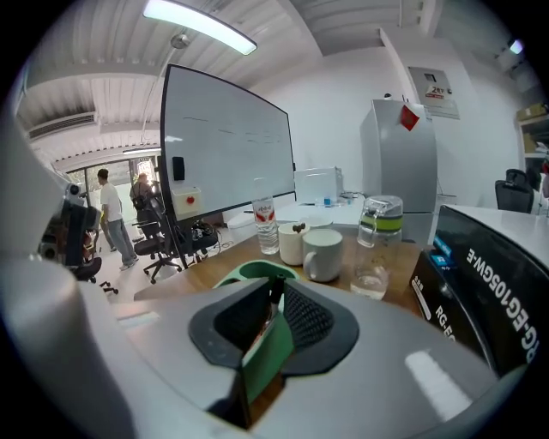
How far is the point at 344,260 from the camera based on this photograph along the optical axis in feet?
1.01

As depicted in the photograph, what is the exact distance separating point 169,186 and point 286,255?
0.60 meters

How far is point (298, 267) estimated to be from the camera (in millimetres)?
316

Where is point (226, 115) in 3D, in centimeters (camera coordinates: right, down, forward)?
(-32.2, -66.7, 68.7)

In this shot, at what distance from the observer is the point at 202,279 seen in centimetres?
29.4

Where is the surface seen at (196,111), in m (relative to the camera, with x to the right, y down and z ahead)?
(-0.445, -0.586, 0.531)

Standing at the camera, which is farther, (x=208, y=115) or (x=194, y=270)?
(x=208, y=115)

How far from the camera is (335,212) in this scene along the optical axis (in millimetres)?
667

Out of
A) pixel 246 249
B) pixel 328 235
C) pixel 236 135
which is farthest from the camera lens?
pixel 236 135

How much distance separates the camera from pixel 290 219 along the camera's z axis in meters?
0.65

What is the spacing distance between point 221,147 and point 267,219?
628mm

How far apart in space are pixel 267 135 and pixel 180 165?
0.78 meters

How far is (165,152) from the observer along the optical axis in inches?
17.93

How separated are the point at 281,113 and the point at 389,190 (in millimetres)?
1250

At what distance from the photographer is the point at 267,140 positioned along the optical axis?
102.0cm

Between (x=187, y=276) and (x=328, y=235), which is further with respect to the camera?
(x=187, y=276)

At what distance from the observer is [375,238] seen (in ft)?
0.48

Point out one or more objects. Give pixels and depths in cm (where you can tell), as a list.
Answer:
- thin dark marker (275,288)
- green pen holder (253,271): 18.5 cm
